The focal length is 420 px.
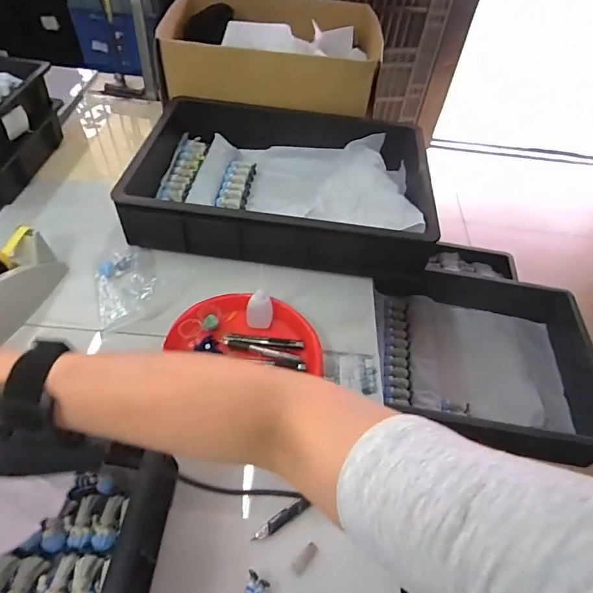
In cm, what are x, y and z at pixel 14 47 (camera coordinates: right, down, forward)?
(-144.0, -127.4, 213.9)

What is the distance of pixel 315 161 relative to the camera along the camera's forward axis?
3.147 ft

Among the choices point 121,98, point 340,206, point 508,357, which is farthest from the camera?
point 121,98

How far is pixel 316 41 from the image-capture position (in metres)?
1.038

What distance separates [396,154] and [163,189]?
563mm

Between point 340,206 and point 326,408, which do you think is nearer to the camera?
point 326,408

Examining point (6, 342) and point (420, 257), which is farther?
point (420, 257)

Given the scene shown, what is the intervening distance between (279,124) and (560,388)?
910mm

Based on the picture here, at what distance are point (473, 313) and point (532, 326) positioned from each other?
6.19 inches

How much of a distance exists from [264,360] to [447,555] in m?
0.518

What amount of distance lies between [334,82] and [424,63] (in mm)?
1454

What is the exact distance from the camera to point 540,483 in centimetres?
17.0

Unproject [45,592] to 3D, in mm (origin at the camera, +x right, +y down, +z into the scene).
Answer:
(-273, 322, 456)

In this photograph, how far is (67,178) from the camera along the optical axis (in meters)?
0.951

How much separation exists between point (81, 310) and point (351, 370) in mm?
483

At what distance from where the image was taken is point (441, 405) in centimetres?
91.0

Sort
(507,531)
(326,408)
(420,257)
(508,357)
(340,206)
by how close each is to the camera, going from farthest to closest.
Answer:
1. (508,357)
2. (340,206)
3. (420,257)
4. (326,408)
5. (507,531)

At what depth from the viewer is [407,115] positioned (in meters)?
2.284

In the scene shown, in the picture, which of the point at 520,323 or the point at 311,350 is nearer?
the point at 311,350

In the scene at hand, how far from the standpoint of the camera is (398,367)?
96.7 cm

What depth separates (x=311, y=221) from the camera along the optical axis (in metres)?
0.774

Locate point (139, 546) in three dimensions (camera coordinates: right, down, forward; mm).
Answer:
(-167, 267, 446)

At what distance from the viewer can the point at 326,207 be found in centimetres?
87.4
